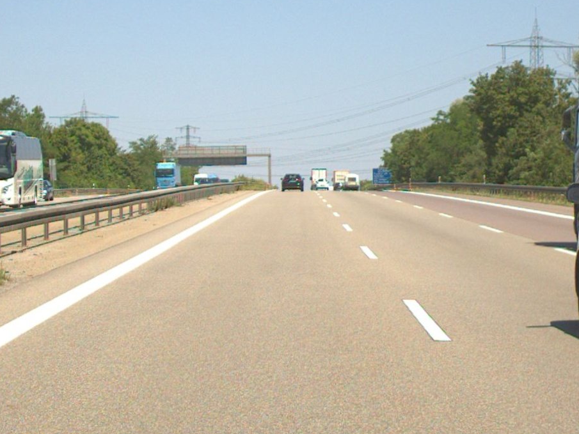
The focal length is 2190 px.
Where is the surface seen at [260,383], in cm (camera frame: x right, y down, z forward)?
(-21, 117, 1543)

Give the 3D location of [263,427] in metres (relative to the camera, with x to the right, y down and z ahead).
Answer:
(-0.15, 1.23, 12.88)

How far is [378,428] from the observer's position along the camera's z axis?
1284 centimetres

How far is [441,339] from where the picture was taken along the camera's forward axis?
19.5m

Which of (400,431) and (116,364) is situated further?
(116,364)

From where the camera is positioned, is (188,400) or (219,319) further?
(219,319)

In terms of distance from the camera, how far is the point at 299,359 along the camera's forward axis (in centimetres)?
1740

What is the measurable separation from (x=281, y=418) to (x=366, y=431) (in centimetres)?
85

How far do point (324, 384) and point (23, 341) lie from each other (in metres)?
4.16

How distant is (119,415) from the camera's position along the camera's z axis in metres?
13.3

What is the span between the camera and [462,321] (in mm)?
21857

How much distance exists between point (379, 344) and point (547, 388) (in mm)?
3837

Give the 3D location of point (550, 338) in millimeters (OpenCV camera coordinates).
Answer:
(2371, 1094, 19943)

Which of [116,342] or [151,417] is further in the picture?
[116,342]

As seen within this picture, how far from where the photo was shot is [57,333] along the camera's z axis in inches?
783

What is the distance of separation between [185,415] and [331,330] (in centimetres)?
699

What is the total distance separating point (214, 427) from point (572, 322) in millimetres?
9456

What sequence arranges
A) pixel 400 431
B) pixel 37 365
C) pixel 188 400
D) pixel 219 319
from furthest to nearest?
pixel 219 319
pixel 37 365
pixel 188 400
pixel 400 431

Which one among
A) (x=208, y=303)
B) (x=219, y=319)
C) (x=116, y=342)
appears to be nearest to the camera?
(x=116, y=342)

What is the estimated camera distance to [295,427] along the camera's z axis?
12790 mm

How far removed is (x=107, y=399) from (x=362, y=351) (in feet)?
13.5

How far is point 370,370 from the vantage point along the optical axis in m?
16.4

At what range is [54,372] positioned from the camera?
1600 cm
